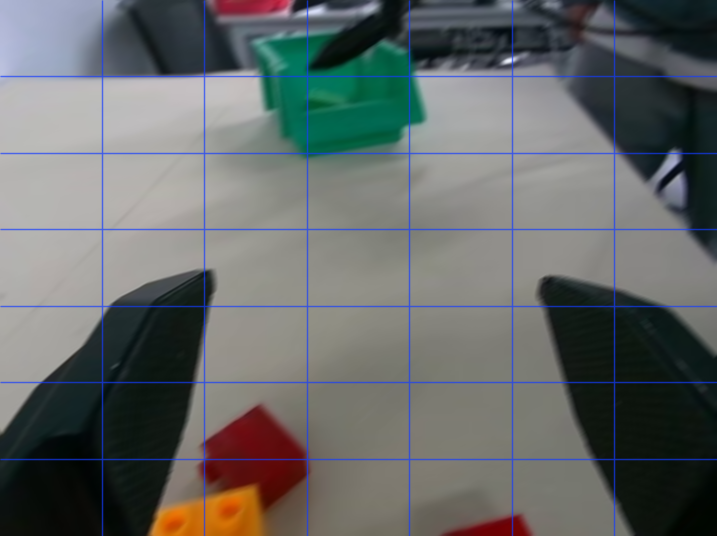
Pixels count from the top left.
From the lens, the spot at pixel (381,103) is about 43.9 cm away.
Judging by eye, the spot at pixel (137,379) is 6.4 cm from the camera.
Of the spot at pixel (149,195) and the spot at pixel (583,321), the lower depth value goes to the spot at pixel (583,321).
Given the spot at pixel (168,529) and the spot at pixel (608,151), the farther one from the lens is the spot at pixel (608,151).
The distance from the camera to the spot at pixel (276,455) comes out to 17.7 cm.
